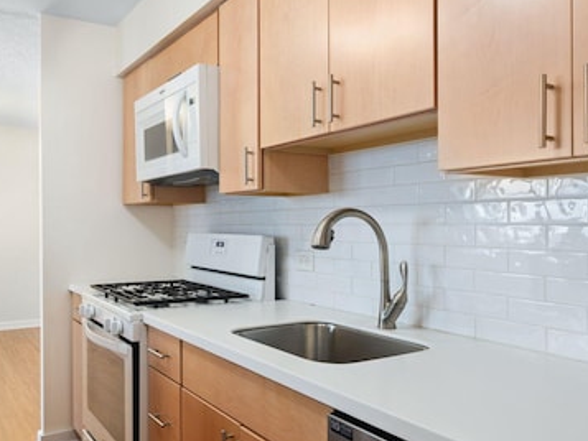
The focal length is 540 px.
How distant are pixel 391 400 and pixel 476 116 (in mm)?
635

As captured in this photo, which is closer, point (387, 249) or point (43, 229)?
point (387, 249)

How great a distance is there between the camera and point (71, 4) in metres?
2.76

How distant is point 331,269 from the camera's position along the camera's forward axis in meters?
2.07

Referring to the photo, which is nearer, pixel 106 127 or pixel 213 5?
pixel 213 5

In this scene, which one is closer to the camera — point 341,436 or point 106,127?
point 341,436

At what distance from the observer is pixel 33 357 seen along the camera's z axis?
4739mm

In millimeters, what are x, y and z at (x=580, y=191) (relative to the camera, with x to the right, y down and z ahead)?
(664, -67, 1338)

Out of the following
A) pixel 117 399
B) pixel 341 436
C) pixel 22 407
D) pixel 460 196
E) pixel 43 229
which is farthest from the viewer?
pixel 22 407

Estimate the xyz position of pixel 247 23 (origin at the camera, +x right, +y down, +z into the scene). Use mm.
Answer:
(-177, -730, 1998)

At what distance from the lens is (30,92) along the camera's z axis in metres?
4.53

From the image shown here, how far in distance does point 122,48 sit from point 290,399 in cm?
251

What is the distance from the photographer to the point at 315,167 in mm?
2067

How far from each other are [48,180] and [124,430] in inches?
60.7

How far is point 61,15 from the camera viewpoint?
2903mm

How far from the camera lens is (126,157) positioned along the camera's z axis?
308cm

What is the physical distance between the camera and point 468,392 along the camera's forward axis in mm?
1072

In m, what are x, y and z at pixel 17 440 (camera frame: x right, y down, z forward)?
(-1.58, 1.25, 2.90)

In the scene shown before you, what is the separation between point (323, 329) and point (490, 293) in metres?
0.54

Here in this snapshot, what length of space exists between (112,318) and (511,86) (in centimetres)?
161

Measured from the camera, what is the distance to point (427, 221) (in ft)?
5.61

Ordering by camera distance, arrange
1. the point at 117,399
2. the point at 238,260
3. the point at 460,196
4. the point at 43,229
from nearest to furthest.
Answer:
the point at 460,196 < the point at 117,399 < the point at 238,260 < the point at 43,229

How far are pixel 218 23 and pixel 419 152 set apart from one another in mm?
1027
